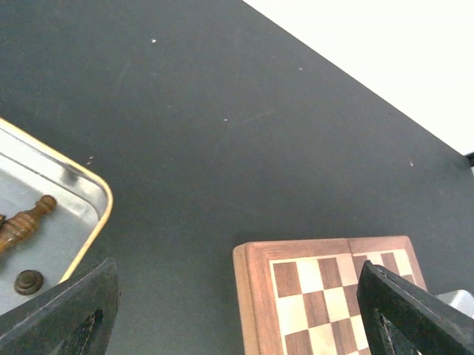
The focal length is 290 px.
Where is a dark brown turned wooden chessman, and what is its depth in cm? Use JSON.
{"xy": [25, 222], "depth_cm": 18.6}
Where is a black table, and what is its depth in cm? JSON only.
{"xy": [222, 110], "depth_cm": 34.7}
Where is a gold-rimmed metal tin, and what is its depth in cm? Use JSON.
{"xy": [95, 188], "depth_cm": 19.7}
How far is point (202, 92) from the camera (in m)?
0.341
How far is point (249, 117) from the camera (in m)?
0.368
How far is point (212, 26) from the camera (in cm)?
39.9
